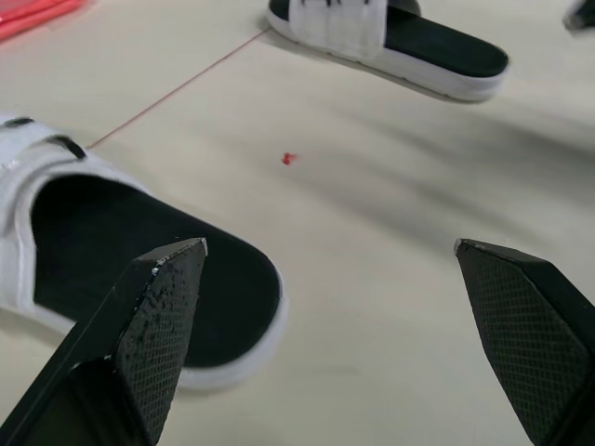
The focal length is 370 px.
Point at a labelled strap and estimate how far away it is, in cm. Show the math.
Pixel: (348, 28)
Edges: (292, 29), (385, 29)
Span in pixels = 385 - 292 = 93 px
Real span ~ 9.3 cm
Distance from the camera = focal length * real span / span in pixels = 370 * 9.3 / 93 = 37.0 cm
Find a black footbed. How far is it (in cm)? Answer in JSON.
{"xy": [418, 45], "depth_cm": 35.4}
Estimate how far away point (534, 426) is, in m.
0.069
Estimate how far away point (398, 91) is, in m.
0.352
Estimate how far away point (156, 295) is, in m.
0.069
